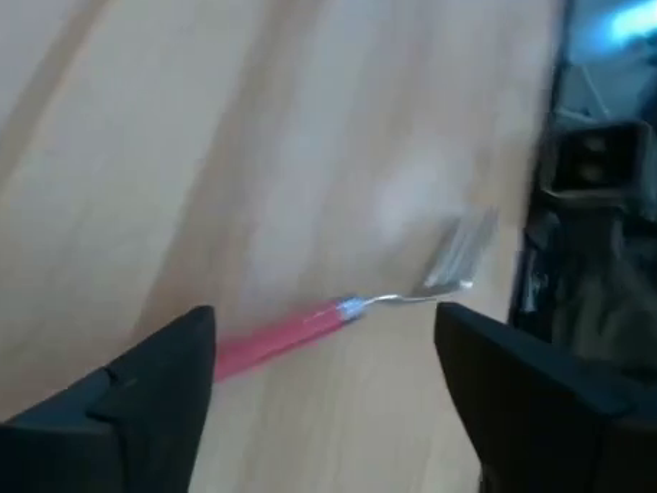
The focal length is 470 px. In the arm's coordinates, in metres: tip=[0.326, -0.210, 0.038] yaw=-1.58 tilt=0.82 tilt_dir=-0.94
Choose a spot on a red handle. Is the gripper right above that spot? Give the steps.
Red handle: at (275, 338)
Going straight down, the gripper lands at: (216, 314)
Error right in the picture ≈ 0.019 m
Error up in the picture ≈ -0.008 m
Picture right, in the arm's axes = (cos(yaw), sin(yaw)) = (cos(-1.58), sin(-1.58)) = (-0.009, -1.000)
Picture up, in the arm's axes = (-sin(yaw), cos(yaw)) = (1.000, -0.009)
Move = error right × picture right + error up × picture up = 0.019 × (-0.009, -1.000) + (-0.008) × (1.000, -0.009) = (-0.008, -0.019) m
Goal = tip + move = (0.326, -0.210) + (-0.008, -0.019) = (0.318, -0.229) m
Length of the move = √((-0.008)² + (-0.019)²) = 0.021 m
Lined up (within 0.02 m)? 0.021 ≥ 0.02, so no
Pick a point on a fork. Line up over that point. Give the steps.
Fork: at (391, 300)
Going straight down, the gripper lands at: (216, 314)
Error right in the picture ≈ 0.086 m
Error up in the picture ≈ 0.003 m
Picture right, in the arm's axes = (cos(yaw), sin(yaw)) = (cos(-1.58), sin(-1.58)) = (-0.009, -1.000)
Picture up, in the arm's axes = (-sin(yaw), cos(yaw)) = (1.000, -0.009)
Move = error right × picture right + error up × picture up = 0.086 × (-0.009, -1.000) + 0.003 × (1.000, -0.009) = (0.002, -0.086) m
Goal = tip + move = (0.326, -0.210) + (0.002, -0.086) = (0.328, -0.296) m
Length of the move = √(0.002² + (-0.086)²) = 0.086 m
Lined up already (within 0.02 m)? 0.086 ≥ 0.02, so no
